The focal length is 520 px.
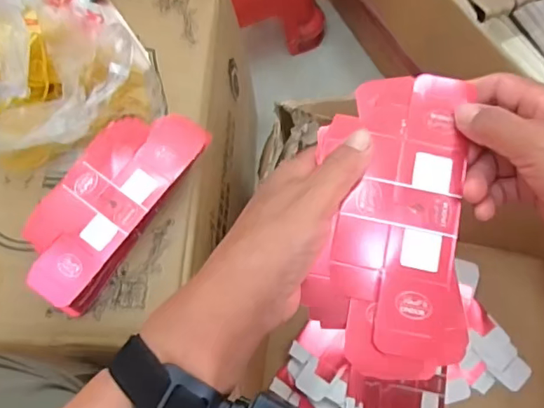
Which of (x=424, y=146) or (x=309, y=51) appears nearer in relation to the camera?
(x=424, y=146)

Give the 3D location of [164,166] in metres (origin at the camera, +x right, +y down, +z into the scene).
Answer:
(-0.097, -0.034, 0.474)

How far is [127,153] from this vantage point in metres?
0.48

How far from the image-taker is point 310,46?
3.070ft

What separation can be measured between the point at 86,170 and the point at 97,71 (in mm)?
95

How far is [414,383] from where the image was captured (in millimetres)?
682

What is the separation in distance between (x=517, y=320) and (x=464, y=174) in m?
0.51

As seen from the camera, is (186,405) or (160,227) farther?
(160,227)

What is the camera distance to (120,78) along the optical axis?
0.46m

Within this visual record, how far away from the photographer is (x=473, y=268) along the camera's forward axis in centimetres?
73.4

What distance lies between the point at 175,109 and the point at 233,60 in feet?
0.49

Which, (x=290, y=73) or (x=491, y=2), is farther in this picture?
(x=290, y=73)

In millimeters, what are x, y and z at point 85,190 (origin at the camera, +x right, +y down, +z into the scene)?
(-162, -12, 461)

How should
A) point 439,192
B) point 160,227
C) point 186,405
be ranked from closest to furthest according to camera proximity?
point 186,405 < point 439,192 < point 160,227

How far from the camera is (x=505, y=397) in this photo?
67.8 cm

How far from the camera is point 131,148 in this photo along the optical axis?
483 mm

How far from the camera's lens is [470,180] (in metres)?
0.32

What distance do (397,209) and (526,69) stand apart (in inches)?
19.78

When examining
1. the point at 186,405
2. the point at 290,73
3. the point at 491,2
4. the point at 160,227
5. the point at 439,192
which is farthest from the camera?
the point at 290,73

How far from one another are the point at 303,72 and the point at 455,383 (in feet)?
1.83

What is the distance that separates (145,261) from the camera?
18.45 inches

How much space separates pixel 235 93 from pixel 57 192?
0.26 m

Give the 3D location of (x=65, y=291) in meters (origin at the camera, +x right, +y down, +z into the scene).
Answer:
(-0.170, 0.073, 0.438)
